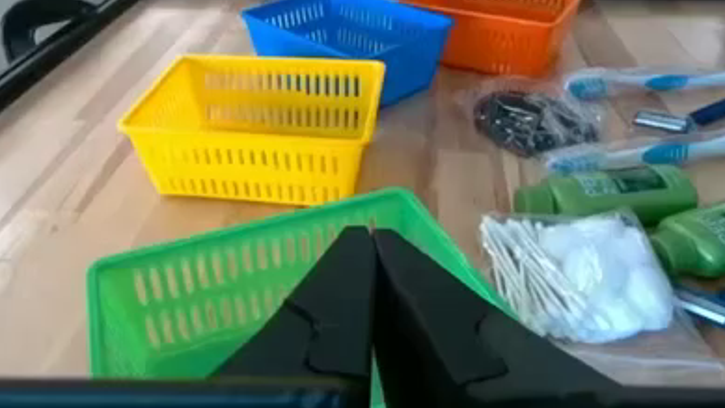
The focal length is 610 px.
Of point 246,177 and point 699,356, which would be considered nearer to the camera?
point 699,356

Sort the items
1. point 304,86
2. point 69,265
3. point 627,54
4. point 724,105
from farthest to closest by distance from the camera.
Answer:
point 627,54
point 724,105
point 304,86
point 69,265

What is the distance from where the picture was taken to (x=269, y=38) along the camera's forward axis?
49.4 centimetres

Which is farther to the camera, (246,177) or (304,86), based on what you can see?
(304,86)

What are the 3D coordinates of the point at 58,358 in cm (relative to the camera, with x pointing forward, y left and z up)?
(28.7, 14.8, -7.5)

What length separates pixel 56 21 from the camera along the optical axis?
61.0cm

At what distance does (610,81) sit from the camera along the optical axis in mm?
523

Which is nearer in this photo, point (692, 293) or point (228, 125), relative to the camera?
point (692, 293)

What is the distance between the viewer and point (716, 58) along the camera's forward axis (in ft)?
1.878

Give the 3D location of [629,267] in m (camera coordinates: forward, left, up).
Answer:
(0.305, -0.128, -0.030)

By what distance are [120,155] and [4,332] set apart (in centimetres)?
16.9

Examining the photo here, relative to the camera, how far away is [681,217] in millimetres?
338

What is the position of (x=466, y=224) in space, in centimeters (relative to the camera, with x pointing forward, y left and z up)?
(37.4, -6.2, -1.2)

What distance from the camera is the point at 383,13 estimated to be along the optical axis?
533 mm

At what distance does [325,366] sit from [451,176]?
36.1cm

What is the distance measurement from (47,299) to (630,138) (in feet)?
1.313

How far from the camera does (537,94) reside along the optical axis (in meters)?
0.493

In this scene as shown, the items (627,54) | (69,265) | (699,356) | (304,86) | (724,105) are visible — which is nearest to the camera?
(699,356)

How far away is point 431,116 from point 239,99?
15.3cm

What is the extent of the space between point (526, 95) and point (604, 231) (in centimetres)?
18.6

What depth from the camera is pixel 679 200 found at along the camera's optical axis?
36.0 cm

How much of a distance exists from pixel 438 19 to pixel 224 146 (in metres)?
0.235

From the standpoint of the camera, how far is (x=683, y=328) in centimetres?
30.8
